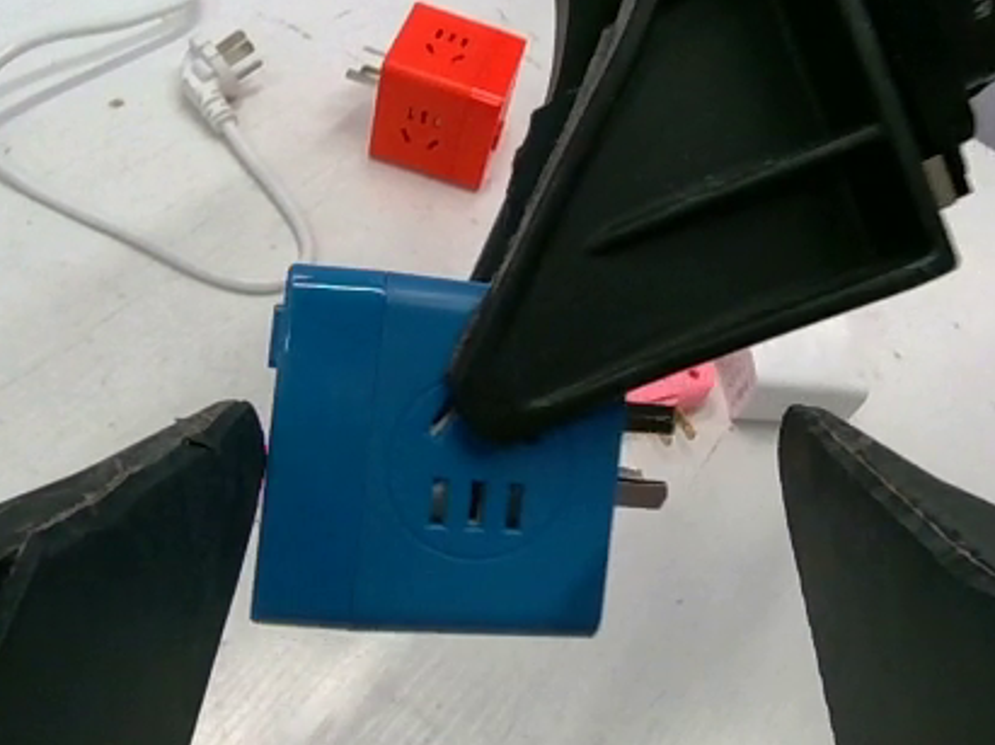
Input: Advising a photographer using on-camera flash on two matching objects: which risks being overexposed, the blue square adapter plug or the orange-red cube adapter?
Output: The blue square adapter plug
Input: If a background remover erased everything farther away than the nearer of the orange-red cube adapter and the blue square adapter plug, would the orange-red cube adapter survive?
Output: No
